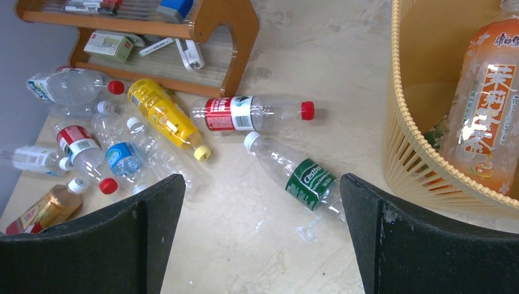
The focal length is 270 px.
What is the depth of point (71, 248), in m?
0.062
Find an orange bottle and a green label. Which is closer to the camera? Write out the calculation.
Orange bottle: pixel (480, 144), depth ~ 23.2 cm
Green label: pixel (310, 180), depth ~ 38.9 cm
Comparison: 23.2 < 38.9
Answer: orange bottle
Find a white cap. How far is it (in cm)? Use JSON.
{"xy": [78, 186], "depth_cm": 55.9}
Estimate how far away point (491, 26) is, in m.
0.242
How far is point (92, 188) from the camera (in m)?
0.597
